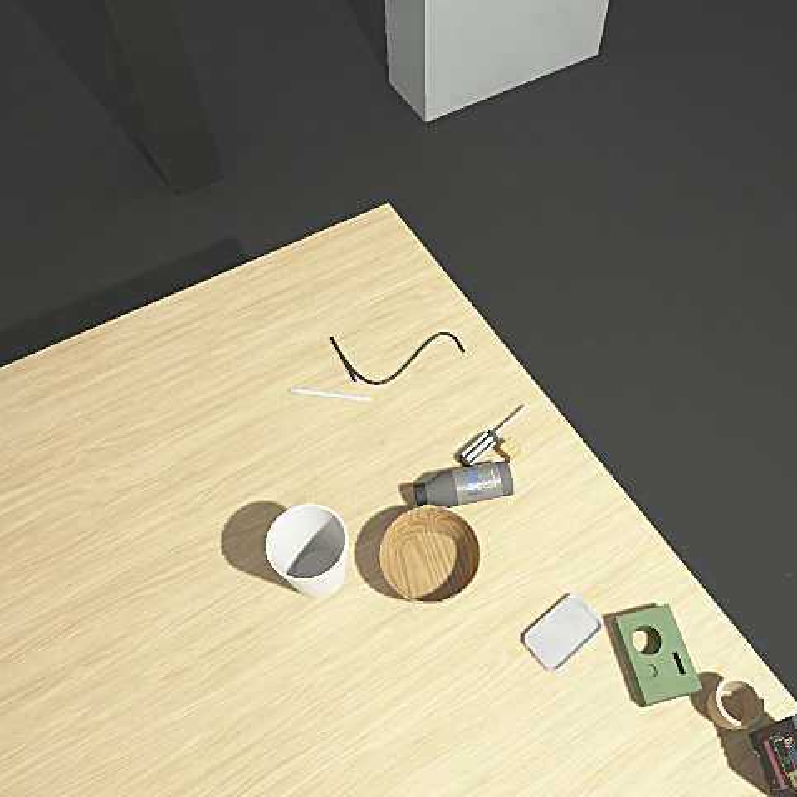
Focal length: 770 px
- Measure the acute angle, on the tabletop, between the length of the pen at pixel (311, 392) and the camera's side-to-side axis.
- 10 degrees
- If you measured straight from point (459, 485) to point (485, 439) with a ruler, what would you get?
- 0.09 metres
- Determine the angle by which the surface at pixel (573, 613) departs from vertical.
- 89 degrees
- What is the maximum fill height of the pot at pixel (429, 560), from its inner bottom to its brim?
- 0.05 metres
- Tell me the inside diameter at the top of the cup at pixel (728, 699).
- 0.04 metres
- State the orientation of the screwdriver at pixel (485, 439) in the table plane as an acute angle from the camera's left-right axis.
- 43 degrees
